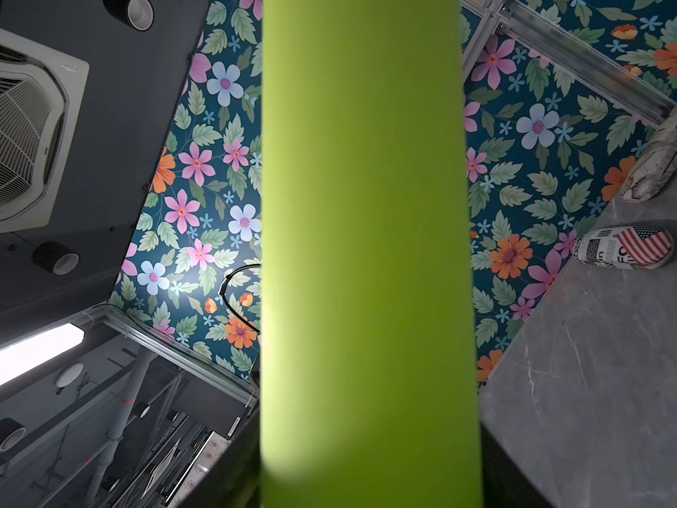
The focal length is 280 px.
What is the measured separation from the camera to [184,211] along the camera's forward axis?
756 mm

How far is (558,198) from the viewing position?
624 mm

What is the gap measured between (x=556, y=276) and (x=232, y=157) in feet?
2.72

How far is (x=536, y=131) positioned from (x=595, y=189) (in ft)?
0.60

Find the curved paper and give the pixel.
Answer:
[365,219]

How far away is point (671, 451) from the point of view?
303 mm

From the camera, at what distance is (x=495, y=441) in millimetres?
80

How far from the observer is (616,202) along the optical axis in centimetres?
53.0

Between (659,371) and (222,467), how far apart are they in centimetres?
52.8

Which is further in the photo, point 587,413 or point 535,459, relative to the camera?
point 535,459

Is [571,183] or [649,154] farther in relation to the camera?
[571,183]

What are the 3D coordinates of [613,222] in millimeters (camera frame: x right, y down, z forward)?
(532, -56, 517)

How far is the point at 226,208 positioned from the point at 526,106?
736 mm

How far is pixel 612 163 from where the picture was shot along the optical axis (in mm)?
592

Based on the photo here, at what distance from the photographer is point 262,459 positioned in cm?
7.9

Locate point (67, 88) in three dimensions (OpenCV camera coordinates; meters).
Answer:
(-1.455, -0.830, 1.600)

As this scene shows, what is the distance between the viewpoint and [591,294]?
494mm

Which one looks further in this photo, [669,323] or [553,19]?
[553,19]
